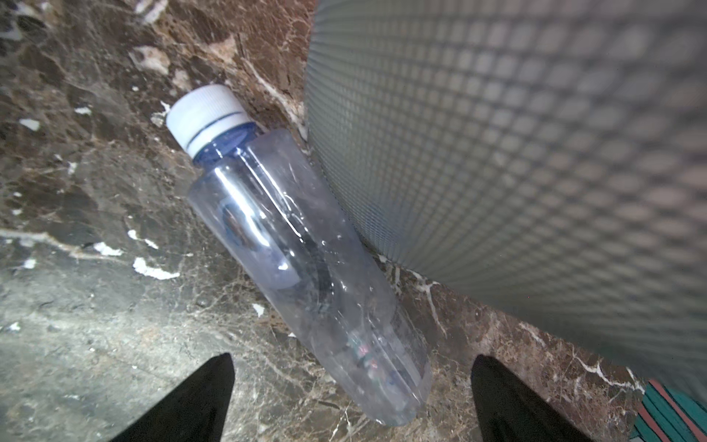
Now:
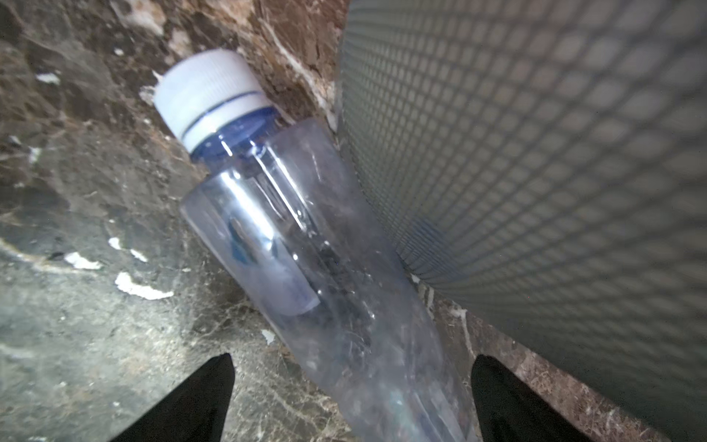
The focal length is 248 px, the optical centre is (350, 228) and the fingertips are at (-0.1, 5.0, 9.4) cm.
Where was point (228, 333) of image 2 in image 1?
[225, 307]
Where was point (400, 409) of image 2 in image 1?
[376, 371]
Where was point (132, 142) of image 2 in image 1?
[146, 155]
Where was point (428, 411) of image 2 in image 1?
[399, 371]
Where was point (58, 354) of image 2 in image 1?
[88, 325]
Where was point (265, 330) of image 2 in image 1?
[256, 304]
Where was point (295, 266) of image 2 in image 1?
[280, 248]
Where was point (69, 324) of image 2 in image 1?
[97, 300]
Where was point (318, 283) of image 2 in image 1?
[300, 263]
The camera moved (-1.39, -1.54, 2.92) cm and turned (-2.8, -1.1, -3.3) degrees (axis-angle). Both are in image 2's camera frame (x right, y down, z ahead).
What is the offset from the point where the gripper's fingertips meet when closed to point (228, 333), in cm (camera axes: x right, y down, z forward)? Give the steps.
Match in image 1: (225, 307)
Lens distortion: small
Without the rotation = (225, 307) rotated by (2.8, 1.1, 3.3) degrees = (229, 286)
Parallax in y = 286 − 333 = -47 px
Pixels from centre = 286 − 228 = 58 px
Depth = (focal length × move down − pixels from centre × move ahead) / parallax = (248 × (-1.54) − 58 × 2.92) / (-47) = (-381.92 − 169.36) / (-47) = -551.28 / (-47) = 11.7 cm
Right of the camera ≈ -5.8 cm
Down from the camera ≈ 4.6 cm
Offset = (right, down, depth) − fingertips = (-5.8, 4.6, 11.7) − (-0.1, 5.0, 9.4) = (-5.7, -0.4, 2.3) cm
Between the fingers? no
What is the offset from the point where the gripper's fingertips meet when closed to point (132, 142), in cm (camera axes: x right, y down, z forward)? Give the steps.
Match in image 1: (146, 155)
Lens distortion: small
Without the rotation = (146, 155) rotated by (2.8, 1.1, 3.3) degrees = (155, 131)
Parallax in x = 155 − 132 = 23 px
Pixels from centre = 155 − 350 = -195 px
Depth = (focal length × move right − pixels from centre × move ahead) / parallax = (248 × (-1.39) − (-195) × 2.92) / 23 = (-344.72 − (-569.4)) / 23 = 224.68 / 23 = 9.8 cm
Right of the camera ≈ -8.7 cm
Down from the camera ≈ -3.2 cm
Offset = (right, down, depth) − fingertips = (-8.7, -3.2, 9.8) − (-0.1, 5.0, 9.4) = (-8.6, -8.2, 0.4) cm
Between the fingers? no
